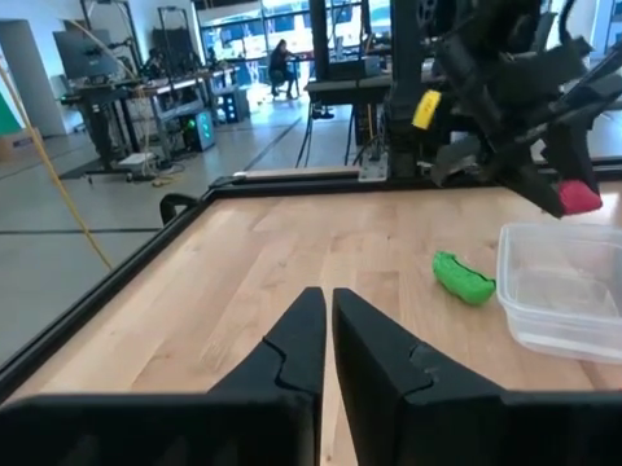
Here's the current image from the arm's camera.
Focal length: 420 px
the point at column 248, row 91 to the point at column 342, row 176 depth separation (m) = 4.30
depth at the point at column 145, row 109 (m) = 4.37
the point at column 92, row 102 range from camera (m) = 4.04
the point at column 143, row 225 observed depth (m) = 3.07
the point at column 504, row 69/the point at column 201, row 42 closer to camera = point at column 504, row 69
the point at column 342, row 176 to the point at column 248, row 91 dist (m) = 4.68
